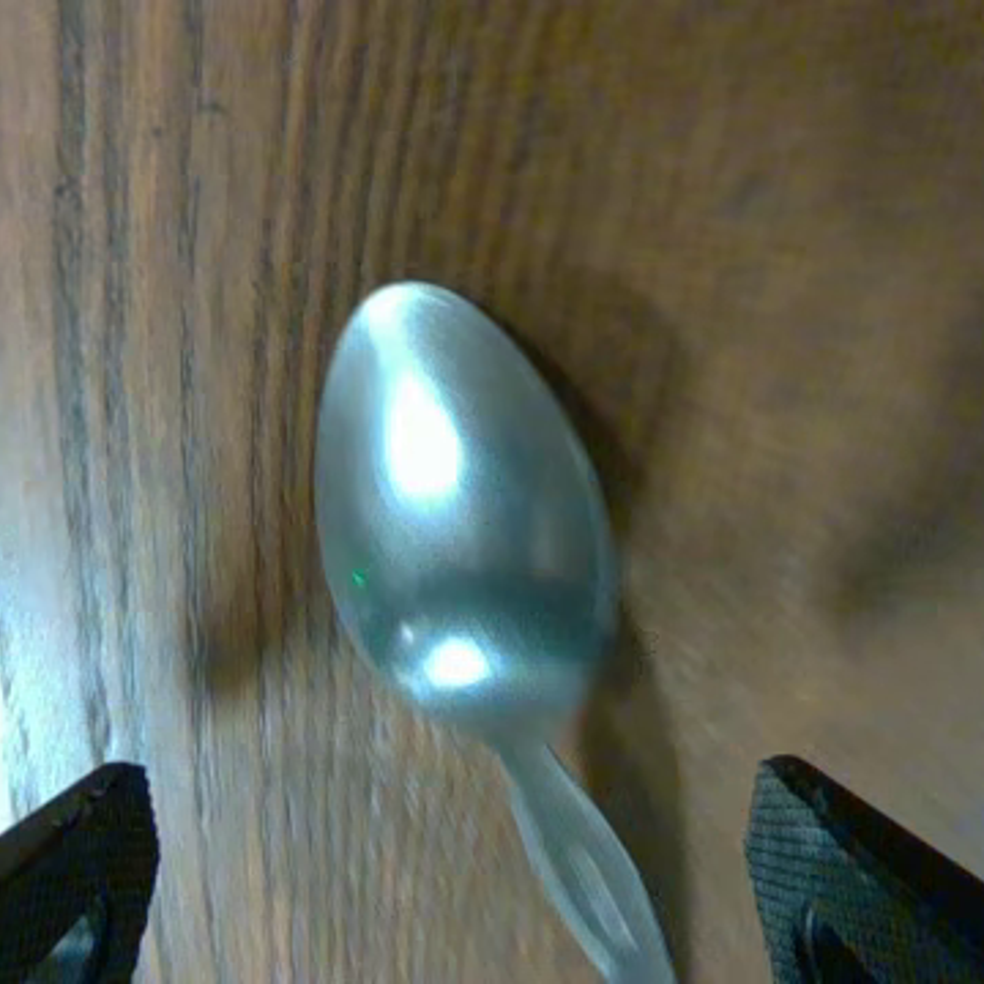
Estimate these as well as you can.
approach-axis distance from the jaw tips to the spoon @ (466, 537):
0.7 centimeters.
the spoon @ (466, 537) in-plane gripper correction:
Right by 0.1 centimeters, up by 3.0 centimeters.
